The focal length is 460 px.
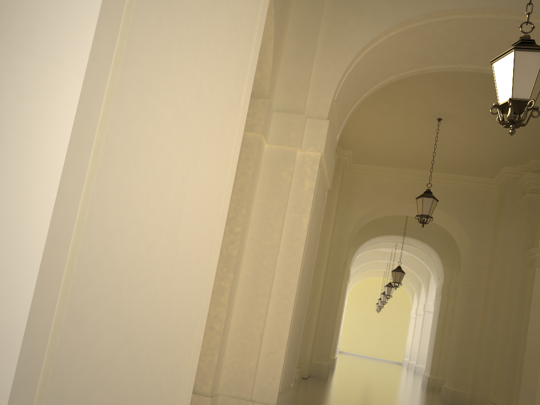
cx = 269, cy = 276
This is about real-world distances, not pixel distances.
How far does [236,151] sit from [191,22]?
33.3 inches

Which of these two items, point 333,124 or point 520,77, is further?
point 333,124

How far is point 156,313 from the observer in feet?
6.32

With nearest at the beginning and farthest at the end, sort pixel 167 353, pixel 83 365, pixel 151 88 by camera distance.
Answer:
1. pixel 83 365
2. pixel 151 88
3. pixel 167 353

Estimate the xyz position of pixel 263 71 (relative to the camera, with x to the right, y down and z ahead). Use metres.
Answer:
(-0.08, -2.47, 5.59)

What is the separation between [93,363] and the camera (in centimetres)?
153

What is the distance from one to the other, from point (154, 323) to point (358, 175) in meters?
13.2

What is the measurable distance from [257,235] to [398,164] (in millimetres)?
9273

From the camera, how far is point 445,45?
21.0 feet

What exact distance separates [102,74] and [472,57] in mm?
6795

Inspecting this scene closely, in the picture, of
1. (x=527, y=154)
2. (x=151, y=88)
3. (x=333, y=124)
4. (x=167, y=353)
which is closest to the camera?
(x=151, y=88)

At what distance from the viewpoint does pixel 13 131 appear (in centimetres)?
128

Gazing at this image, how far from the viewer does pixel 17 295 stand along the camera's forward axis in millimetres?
1207

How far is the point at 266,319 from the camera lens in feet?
18.5

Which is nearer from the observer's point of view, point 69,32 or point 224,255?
point 69,32

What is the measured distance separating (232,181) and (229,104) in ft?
1.38

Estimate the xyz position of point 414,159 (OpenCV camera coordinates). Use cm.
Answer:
(407, -329, 1303)

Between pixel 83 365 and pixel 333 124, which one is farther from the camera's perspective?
pixel 333 124

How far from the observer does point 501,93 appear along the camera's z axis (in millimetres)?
3904

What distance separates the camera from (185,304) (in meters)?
2.23

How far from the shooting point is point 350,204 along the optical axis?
1425cm

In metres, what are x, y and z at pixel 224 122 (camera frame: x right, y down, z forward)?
(-0.23, -0.78, 2.34)

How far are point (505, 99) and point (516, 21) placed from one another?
109 inches
